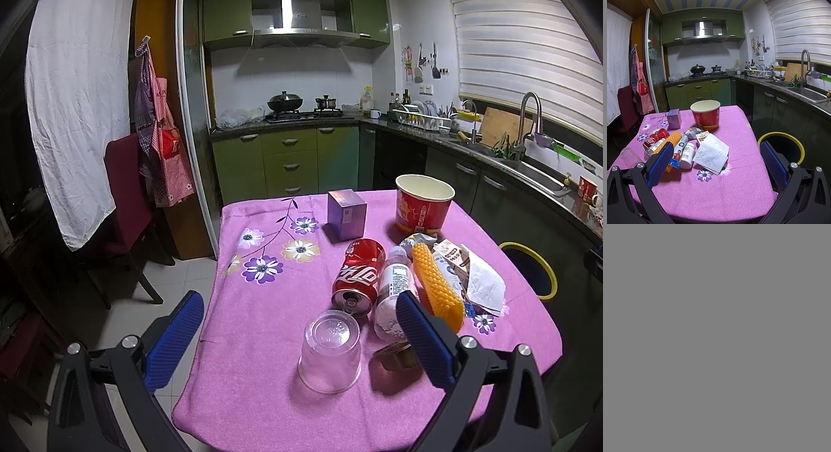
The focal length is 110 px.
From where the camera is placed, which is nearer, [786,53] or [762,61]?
[786,53]

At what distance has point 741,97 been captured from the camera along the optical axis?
1629 mm

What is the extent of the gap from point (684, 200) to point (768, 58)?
2.00 metres

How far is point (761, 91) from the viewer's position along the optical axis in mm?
1059

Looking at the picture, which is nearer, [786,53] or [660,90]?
[786,53]

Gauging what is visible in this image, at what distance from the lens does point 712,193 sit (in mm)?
206

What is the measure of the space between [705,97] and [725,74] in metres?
0.63

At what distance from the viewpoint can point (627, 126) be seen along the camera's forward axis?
3.298 ft

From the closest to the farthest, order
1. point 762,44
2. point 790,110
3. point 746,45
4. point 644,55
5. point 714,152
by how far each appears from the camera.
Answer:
point 714,152, point 790,110, point 644,55, point 762,44, point 746,45

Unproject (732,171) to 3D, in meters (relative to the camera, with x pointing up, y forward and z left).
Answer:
(-0.169, 0.266, -0.039)

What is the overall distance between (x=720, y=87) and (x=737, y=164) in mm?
1838

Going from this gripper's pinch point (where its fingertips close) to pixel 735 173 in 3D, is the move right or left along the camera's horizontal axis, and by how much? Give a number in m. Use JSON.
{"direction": "right", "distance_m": 0.052}

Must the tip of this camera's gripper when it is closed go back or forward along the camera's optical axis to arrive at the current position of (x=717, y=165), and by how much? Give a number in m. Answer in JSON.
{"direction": "forward", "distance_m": 0.145}

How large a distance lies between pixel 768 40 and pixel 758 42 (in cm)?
30.3

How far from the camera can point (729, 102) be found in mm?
2189

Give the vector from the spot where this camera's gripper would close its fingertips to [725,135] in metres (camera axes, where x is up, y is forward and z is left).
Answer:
(-0.056, 0.300, -0.030)

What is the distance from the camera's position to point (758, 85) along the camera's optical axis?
1.09m

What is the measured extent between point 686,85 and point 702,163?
179.6cm

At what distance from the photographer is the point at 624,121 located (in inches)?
37.05

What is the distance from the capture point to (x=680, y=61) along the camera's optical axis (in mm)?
2109

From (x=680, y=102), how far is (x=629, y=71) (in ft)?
3.77

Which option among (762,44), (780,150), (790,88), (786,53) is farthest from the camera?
(762,44)

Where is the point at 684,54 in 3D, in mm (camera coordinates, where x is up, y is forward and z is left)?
(1317, 2066, 764)

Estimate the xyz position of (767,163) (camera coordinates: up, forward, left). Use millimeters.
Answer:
(-50, 88, -49)

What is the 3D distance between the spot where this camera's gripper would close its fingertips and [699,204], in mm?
189

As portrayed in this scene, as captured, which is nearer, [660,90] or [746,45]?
[660,90]

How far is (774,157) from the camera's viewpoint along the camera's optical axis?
0.261ft
